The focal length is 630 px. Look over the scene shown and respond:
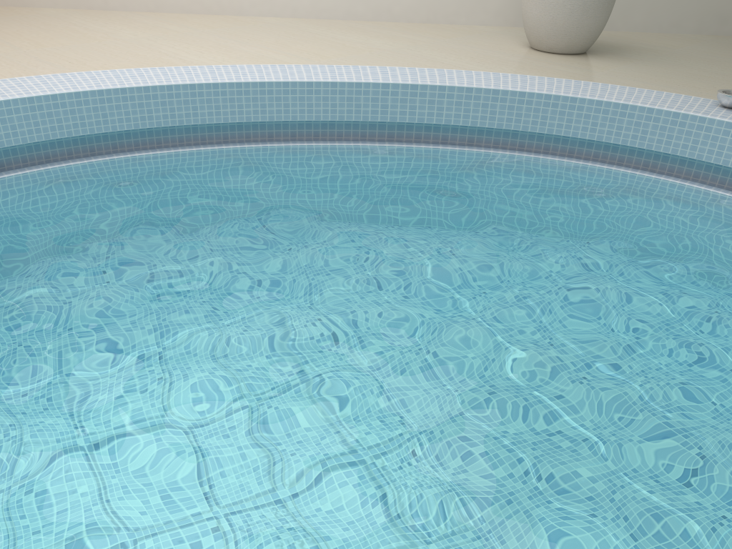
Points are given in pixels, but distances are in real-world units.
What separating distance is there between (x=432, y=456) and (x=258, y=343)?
63 centimetres

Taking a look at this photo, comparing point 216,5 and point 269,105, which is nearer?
point 269,105

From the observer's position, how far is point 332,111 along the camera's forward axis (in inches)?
128

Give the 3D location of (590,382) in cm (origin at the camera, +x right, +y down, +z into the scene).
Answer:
(62, 30, 174)

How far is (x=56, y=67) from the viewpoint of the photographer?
3.50 meters

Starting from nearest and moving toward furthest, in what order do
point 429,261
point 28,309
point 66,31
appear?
point 28,309
point 429,261
point 66,31

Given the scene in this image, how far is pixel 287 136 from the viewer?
3.39 m

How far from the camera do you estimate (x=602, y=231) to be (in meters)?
2.58

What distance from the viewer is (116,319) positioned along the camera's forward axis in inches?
75.1

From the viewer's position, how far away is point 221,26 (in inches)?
189

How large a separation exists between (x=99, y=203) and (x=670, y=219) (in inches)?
94.5

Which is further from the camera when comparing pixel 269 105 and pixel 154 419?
pixel 269 105

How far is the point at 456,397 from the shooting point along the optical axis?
167cm

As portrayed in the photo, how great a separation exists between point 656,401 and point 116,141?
2.65 metres

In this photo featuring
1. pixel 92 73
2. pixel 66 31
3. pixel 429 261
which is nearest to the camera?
pixel 429 261

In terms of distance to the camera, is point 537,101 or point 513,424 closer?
point 513,424

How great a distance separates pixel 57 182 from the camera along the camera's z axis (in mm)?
2778

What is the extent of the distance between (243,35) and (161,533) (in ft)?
13.0

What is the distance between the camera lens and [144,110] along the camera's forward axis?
3.01 m

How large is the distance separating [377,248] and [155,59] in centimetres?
223

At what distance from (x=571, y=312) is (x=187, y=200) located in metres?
1.61

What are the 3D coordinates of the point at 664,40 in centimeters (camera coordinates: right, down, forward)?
(239, -187, 507)

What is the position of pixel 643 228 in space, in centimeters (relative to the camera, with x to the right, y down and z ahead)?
(115, -19, 262)
